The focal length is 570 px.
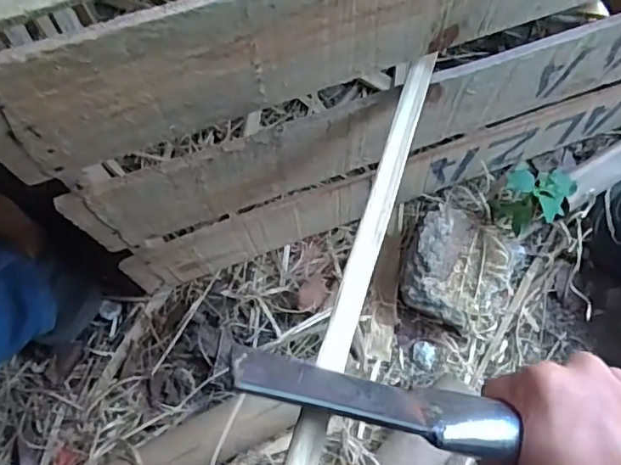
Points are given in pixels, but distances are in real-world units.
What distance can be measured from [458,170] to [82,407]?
406 millimetres

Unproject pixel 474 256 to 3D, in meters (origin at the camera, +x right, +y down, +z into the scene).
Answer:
(0.151, 0.022, 0.518)

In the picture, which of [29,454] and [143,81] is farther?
[29,454]

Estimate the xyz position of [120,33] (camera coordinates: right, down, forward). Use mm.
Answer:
(-77, -81, 233)

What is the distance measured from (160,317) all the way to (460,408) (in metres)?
0.34

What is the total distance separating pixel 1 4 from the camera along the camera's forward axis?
0.23 metres

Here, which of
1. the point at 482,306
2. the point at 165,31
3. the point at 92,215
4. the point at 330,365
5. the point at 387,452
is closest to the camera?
the point at 165,31

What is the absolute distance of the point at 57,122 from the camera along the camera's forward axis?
27.1 cm

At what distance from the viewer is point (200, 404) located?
1.660ft

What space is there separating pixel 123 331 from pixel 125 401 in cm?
6.5

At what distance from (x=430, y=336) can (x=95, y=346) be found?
306 mm

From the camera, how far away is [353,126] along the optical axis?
38.4cm

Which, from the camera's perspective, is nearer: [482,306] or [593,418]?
[593,418]

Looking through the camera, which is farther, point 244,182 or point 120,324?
point 120,324

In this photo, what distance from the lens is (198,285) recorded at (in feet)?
1.81

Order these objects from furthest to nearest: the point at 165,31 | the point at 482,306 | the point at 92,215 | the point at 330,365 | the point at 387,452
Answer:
the point at 482,306
the point at 387,452
the point at 92,215
the point at 330,365
the point at 165,31

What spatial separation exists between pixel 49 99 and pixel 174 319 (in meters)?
0.32

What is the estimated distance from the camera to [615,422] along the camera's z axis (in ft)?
0.83

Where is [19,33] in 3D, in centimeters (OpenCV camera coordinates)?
(-11.4, -7.9, 22.8)

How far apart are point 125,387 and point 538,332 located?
14.90 inches

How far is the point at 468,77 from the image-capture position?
37.6 cm

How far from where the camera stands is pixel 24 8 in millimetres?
225

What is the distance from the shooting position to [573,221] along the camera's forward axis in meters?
0.54
